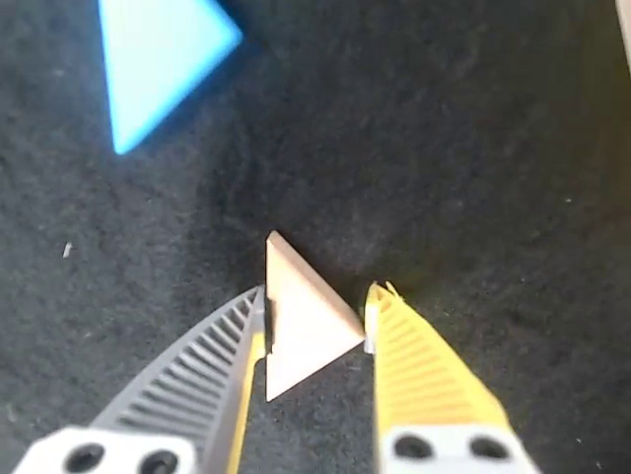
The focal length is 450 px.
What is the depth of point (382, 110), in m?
0.094
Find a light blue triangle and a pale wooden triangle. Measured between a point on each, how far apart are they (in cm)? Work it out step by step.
Light blue triangle: pixel (159, 54), depth ~ 8.0 cm
Pale wooden triangle: pixel (301, 320), depth ~ 11.0 cm
Difference across the image ~ 5.9 cm
Depth difference = 11.0 - 8.0 = 3.0 cm
Distance = sqrt(difference across the image**2 + depth difference**2) = sqrt(5.9**2 + 3.0**2) = 6.6 cm
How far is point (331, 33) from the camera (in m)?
0.087
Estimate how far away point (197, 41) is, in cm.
7.9
